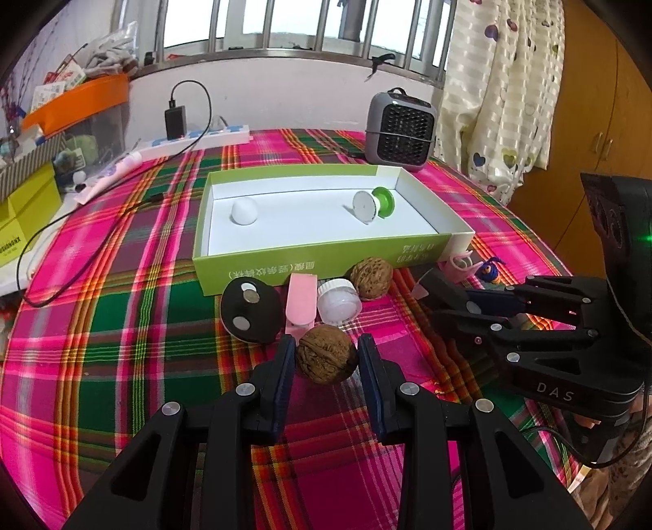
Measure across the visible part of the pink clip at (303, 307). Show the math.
Physical size ~ 1.8 cm
Edges: (285, 307), (316, 308)
Size in pixels = sqrt((316 - 285)**2 + (308 - 307)**2) = 31 px
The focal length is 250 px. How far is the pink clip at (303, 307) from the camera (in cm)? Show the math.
Distance from the camera = focal length * physical size / size in pixels = 250 * 1.8 / 31 = 14.5 cm
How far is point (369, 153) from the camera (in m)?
0.368
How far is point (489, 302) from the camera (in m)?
0.149
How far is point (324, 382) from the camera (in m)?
0.108
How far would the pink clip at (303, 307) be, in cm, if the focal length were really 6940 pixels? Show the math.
Distance from the camera = focal length * physical size / size in pixels = 6940 * 1.8 / 31 = 403.0 cm
